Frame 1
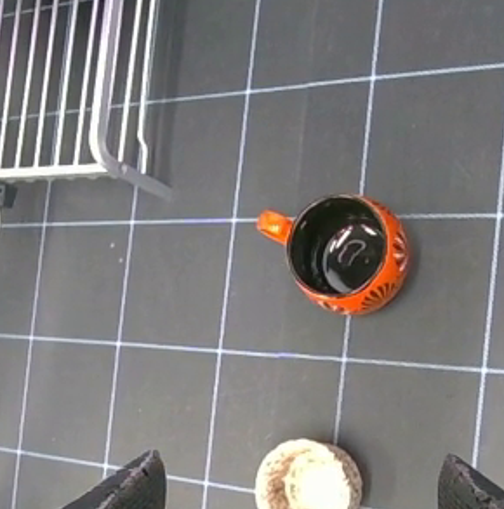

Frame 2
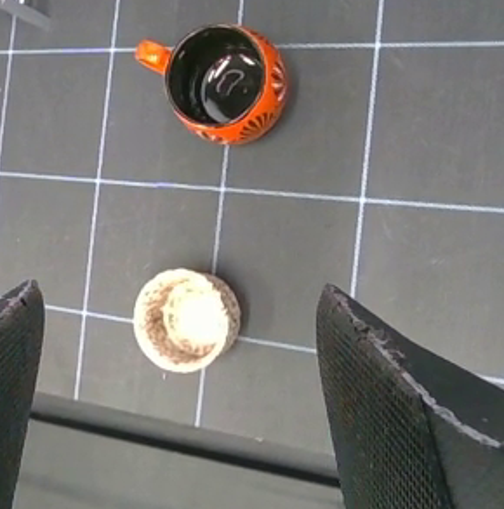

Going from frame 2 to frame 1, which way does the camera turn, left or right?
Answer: Left
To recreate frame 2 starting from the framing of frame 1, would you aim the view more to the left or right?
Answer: Right
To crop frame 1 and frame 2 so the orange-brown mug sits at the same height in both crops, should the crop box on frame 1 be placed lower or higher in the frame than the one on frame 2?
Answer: Lower
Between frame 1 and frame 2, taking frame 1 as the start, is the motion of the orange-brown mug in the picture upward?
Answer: Yes
